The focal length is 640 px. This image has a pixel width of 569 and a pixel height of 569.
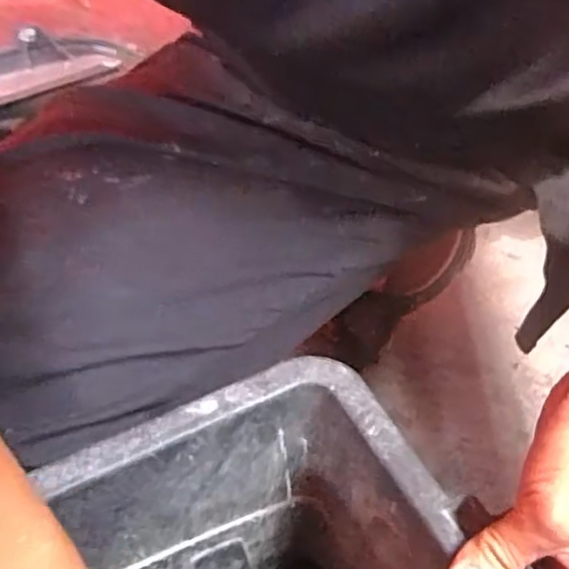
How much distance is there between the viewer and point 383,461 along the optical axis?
1.040ft

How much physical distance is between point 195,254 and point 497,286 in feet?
1.490

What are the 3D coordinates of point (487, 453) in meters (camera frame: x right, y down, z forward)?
(0.192, 0.160, 0.566)

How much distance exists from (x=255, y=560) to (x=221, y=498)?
0.307 ft

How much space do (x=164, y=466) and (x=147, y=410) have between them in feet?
0.104

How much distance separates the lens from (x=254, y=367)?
0.377 meters

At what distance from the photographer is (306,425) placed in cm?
37.5

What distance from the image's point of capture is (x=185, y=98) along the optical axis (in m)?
0.401

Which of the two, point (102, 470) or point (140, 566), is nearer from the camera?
point (102, 470)

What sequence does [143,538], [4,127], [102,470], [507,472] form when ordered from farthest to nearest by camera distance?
[4,127] → [507,472] → [143,538] → [102,470]

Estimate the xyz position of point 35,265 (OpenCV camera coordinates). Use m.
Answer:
(-0.120, -0.006, 0.338)

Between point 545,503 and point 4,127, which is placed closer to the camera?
point 545,503

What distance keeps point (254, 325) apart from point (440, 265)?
27.6cm

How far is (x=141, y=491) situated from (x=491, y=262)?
0.524m

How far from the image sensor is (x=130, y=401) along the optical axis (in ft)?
1.136

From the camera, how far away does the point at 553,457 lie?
0.257m

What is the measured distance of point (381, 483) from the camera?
324 millimetres

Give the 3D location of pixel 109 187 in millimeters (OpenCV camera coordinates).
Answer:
(-89, -47, 363)

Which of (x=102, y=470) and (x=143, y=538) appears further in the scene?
(x=143, y=538)

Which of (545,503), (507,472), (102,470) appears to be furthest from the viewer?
(507,472)

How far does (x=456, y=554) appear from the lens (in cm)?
27.1

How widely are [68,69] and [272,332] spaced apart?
0.422m

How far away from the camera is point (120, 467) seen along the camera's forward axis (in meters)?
0.323
